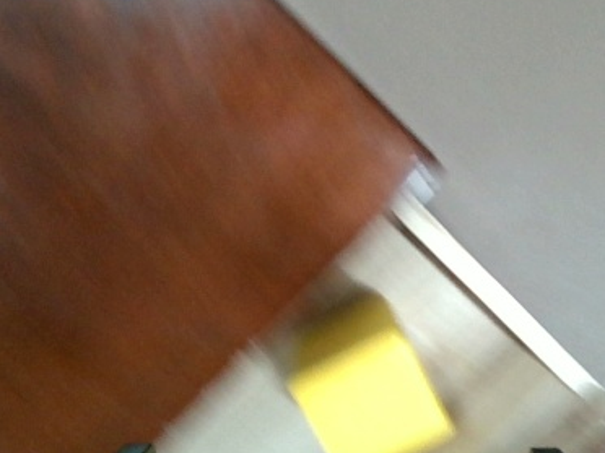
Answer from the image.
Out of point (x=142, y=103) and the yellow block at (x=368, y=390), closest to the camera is point (x=142, y=103).
